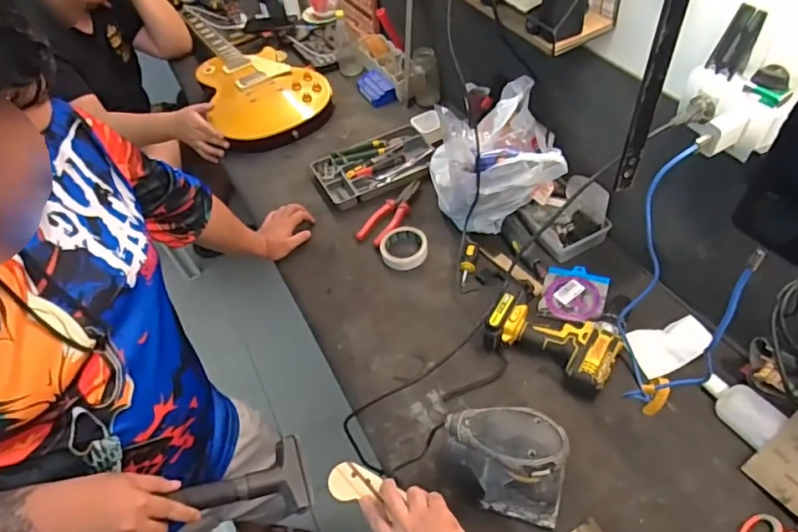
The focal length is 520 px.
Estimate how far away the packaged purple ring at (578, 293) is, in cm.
94.8
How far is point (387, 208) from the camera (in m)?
1.122
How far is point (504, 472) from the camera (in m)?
0.654
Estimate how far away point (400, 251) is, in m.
1.041
